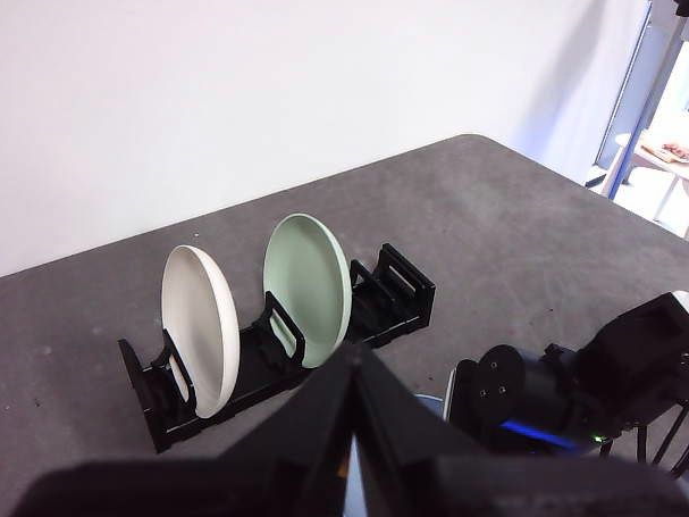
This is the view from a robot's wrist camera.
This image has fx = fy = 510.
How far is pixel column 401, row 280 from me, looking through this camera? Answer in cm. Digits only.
77
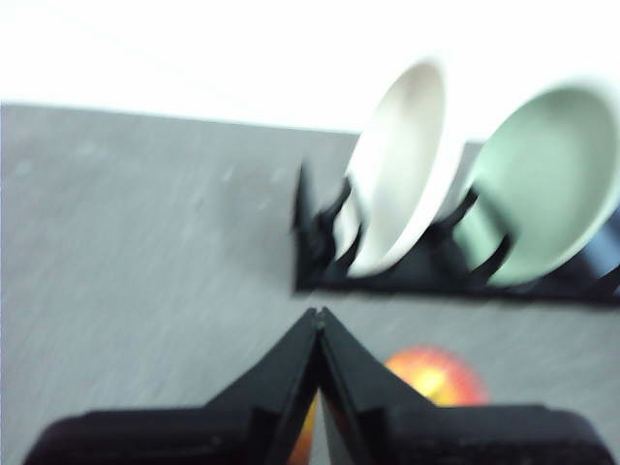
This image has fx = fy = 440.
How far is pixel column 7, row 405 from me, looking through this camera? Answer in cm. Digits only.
29
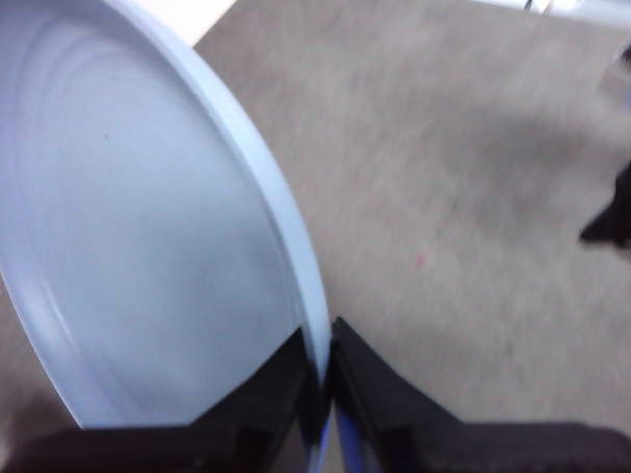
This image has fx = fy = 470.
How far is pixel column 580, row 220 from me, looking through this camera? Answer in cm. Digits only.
52
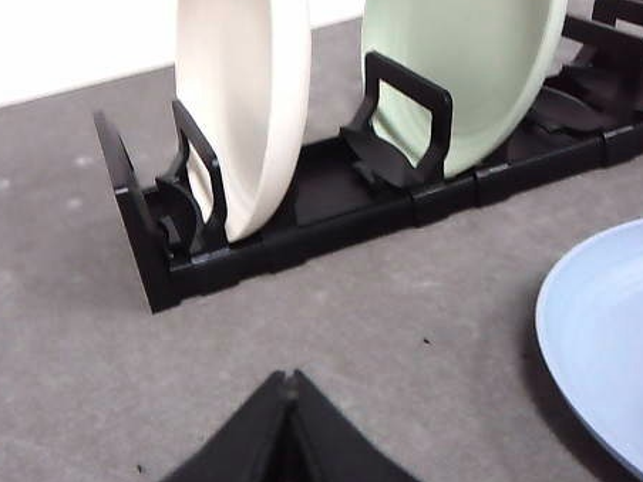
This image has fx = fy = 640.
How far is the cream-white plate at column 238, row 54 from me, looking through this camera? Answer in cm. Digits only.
40
